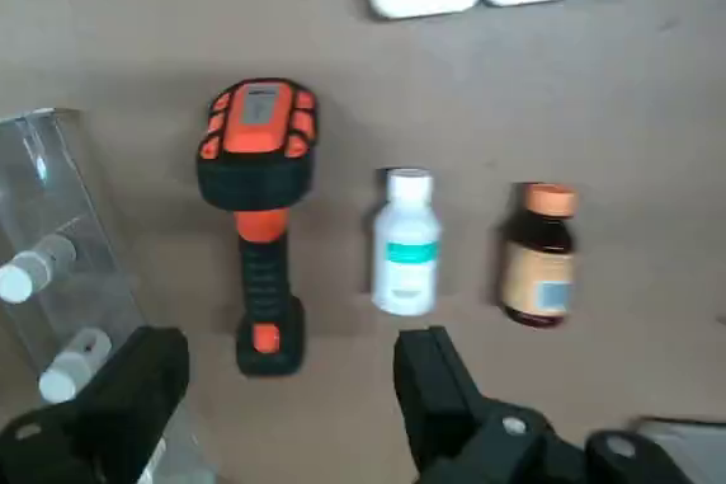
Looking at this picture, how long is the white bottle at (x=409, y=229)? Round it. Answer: The physical length of the white bottle at (x=409, y=229) comes to roughly 0.10 m.
